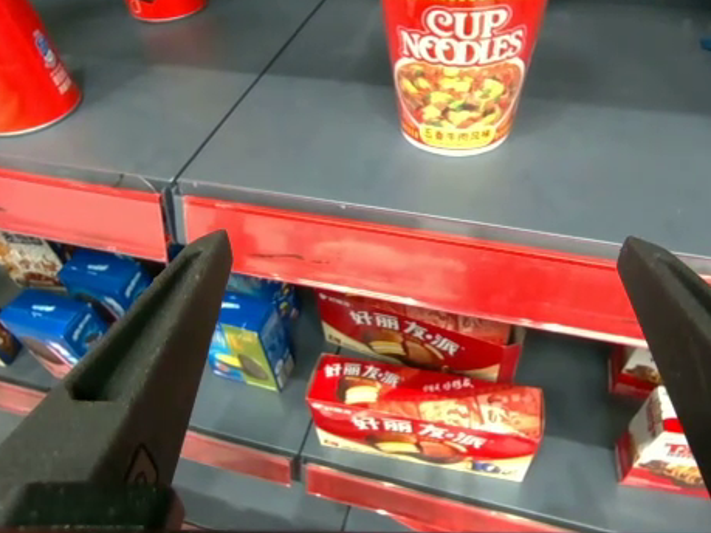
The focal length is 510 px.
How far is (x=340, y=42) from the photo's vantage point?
390 millimetres

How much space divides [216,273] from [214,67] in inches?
12.30

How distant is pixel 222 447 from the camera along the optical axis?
64.9 cm

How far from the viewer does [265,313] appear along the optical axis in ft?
1.960

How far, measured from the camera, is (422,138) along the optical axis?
300mm

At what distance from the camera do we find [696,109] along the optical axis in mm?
313

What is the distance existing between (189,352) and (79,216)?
26.6cm

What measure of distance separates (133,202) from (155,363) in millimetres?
243

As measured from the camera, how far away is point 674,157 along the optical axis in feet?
0.930

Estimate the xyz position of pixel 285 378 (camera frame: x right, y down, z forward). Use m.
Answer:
(-0.089, 0.146, 0.670)

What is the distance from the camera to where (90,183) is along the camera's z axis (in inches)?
12.45

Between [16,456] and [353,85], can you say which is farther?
[353,85]

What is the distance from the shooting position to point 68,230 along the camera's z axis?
334 mm

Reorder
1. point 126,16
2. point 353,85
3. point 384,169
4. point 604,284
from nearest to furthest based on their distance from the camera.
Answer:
point 604,284
point 384,169
point 353,85
point 126,16

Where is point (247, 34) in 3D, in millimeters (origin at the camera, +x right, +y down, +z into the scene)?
(-85, -184, 409)

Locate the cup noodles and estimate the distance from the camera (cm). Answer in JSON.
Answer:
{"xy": [460, 64], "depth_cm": 25.3}

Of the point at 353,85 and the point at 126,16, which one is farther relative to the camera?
the point at 126,16

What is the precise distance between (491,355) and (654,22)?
36.2cm
